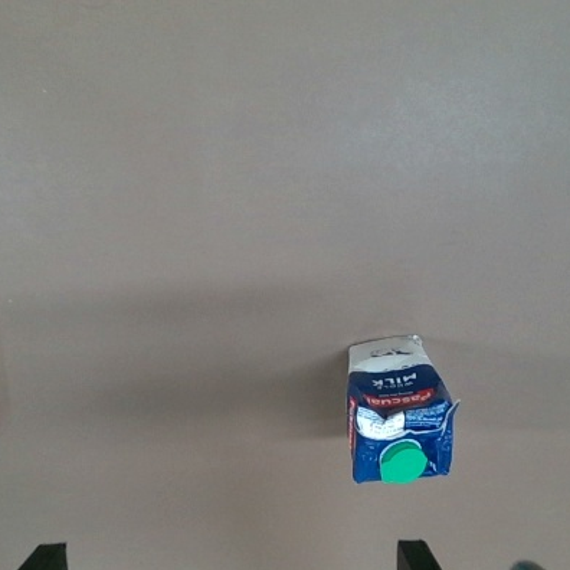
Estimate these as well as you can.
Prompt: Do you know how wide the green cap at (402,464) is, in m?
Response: Approx. 0.035 m.

